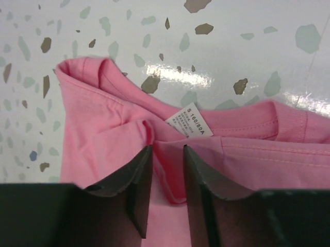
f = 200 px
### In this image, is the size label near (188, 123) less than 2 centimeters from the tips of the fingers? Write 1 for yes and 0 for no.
0

